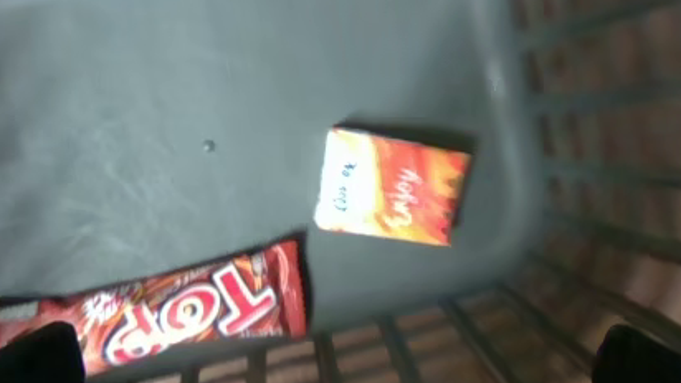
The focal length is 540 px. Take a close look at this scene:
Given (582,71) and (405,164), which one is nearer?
(582,71)

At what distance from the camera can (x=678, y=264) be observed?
22.2 cm

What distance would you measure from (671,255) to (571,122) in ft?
0.268

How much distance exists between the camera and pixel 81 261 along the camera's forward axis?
29.5 centimetres

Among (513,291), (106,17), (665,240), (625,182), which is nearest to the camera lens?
(665,240)

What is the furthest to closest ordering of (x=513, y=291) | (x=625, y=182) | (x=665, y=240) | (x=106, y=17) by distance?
1. (x=513, y=291)
2. (x=106, y=17)
3. (x=625, y=182)
4. (x=665, y=240)

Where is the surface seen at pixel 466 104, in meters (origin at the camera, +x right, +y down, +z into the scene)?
(0.073, -0.050, 0.309)

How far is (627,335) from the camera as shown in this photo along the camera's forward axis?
8.8 centimetres

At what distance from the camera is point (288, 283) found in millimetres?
298

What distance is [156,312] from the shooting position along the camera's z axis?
290 mm

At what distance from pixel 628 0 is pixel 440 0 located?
0.110m

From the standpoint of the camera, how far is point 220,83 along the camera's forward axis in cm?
29.2

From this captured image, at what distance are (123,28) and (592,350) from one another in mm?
280

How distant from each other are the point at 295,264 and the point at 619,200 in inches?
6.59

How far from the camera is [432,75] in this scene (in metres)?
0.305

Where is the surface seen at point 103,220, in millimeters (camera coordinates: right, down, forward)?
(-130, 16, 294)

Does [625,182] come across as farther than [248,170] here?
No

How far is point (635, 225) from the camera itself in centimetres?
24.7

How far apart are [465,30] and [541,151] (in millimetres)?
81

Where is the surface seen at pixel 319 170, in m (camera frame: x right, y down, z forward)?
(-0.012, -0.012, 0.303)

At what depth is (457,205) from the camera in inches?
12.30

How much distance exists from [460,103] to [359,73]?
6.1cm

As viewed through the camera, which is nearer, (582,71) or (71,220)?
(582,71)
